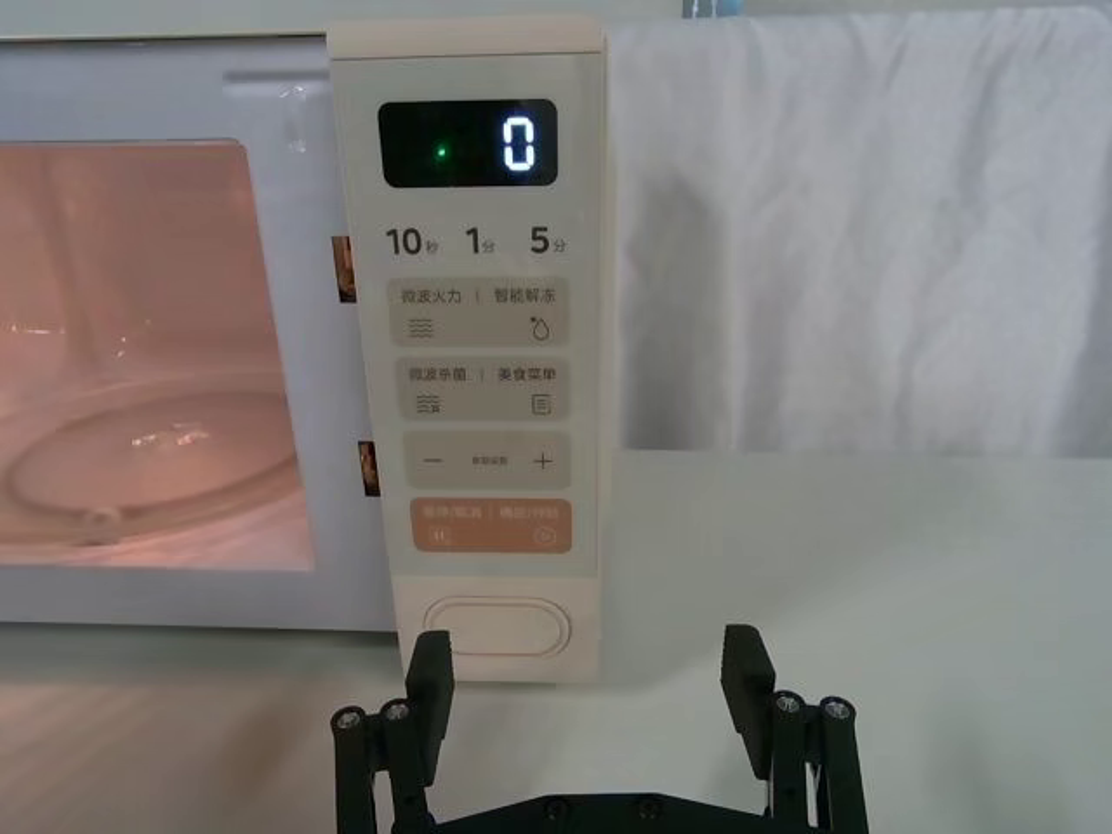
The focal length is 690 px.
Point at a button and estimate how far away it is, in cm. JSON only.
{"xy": [499, 628], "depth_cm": 26.8}
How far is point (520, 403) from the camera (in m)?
0.230
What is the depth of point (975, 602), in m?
0.348
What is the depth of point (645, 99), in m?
0.505
